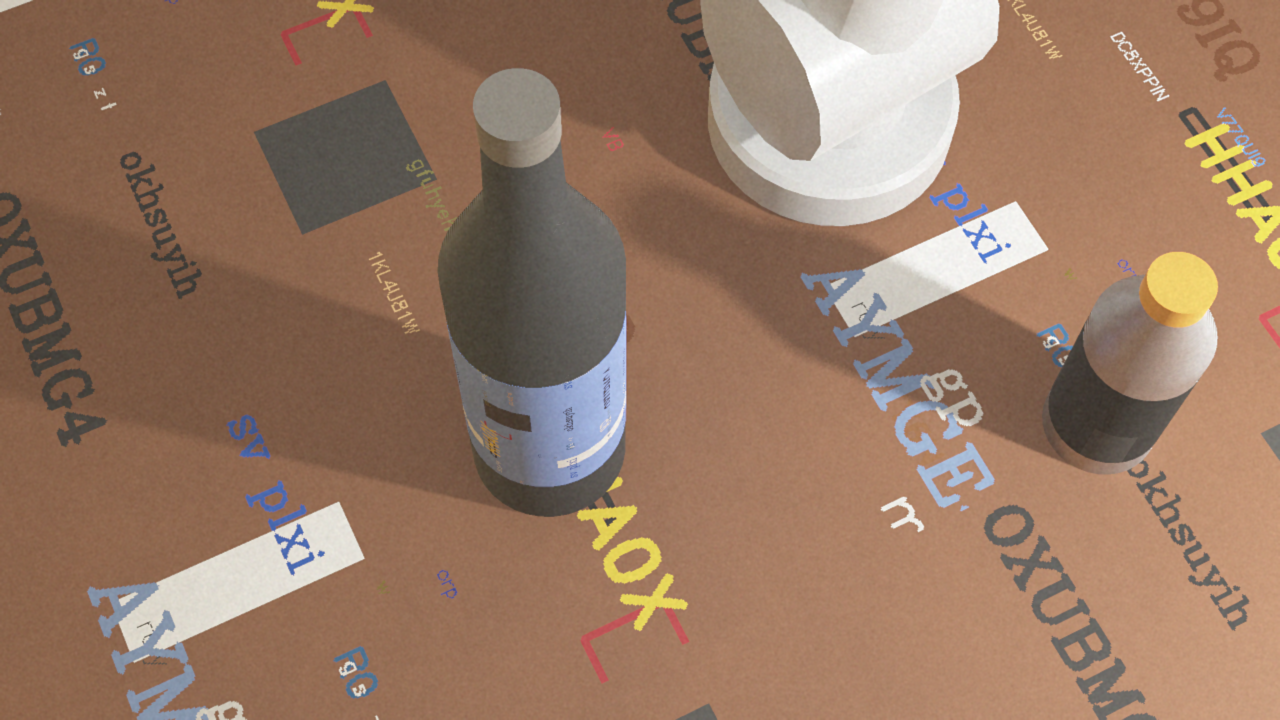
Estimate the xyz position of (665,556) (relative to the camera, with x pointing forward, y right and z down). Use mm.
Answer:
(860, 12, 95)

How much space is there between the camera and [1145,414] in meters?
0.814

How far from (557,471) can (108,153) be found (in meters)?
0.327

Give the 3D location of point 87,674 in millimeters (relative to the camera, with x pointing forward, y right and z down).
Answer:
(832, -258, 147)

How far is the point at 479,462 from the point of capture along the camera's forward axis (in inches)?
33.50

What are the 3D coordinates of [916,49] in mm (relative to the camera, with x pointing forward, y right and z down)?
(848, 132, -148)

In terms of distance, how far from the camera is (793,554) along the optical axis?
2.824ft

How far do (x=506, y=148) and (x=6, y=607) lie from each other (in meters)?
0.395

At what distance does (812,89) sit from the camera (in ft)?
2.719

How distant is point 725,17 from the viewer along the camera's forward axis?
2.858ft

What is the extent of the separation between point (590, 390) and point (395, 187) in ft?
0.810

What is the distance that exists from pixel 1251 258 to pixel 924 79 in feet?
0.694

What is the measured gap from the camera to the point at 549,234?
66.6cm

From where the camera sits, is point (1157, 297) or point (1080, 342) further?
point (1080, 342)

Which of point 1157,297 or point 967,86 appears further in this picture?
point 967,86

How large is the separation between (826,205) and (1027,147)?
0.127 metres

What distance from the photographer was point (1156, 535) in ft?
2.843

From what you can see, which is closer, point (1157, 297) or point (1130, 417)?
point (1157, 297)

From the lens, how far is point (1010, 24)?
99.8 centimetres

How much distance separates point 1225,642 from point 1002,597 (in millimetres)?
106

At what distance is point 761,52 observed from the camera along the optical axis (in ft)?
2.809

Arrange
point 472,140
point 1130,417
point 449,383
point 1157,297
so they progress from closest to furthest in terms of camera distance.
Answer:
point 1157,297, point 1130,417, point 449,383, point 472,140

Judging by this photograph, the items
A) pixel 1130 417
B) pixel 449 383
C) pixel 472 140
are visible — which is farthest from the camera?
pixel 472 140
